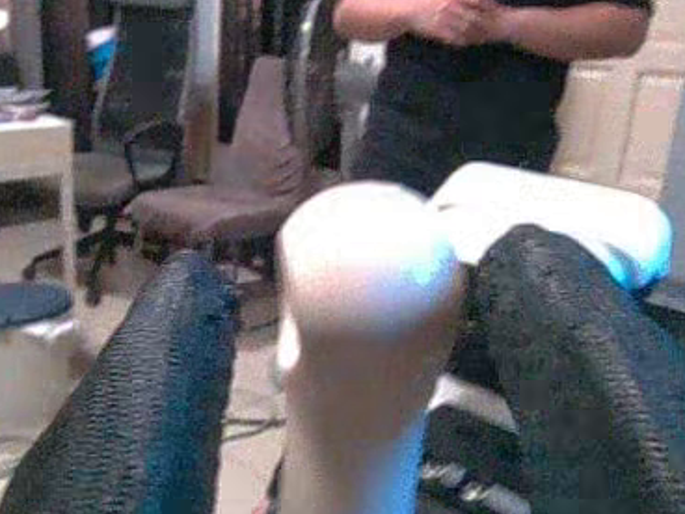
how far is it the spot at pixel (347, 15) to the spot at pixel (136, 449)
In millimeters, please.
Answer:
Approx. 1150 millimetres
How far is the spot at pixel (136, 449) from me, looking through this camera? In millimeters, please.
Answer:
Approx. 68 millimetres
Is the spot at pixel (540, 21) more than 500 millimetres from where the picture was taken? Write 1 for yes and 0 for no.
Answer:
1
